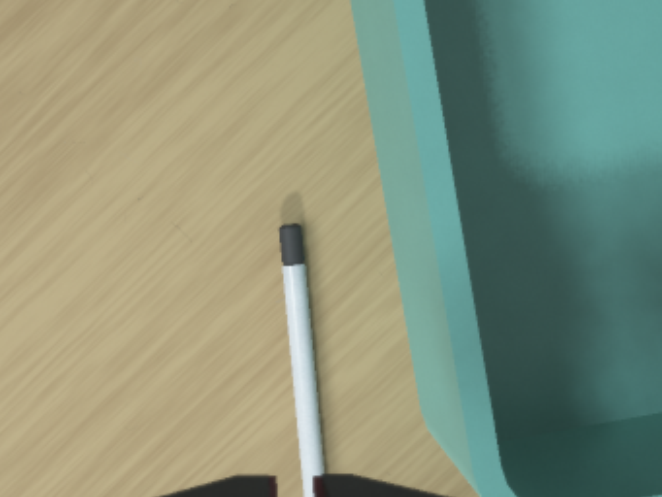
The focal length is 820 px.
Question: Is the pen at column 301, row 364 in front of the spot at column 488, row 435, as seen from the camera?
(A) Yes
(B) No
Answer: (B)

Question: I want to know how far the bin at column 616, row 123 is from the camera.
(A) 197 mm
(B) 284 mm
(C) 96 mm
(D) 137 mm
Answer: (B)

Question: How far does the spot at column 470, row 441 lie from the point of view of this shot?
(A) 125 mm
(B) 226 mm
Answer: (B)

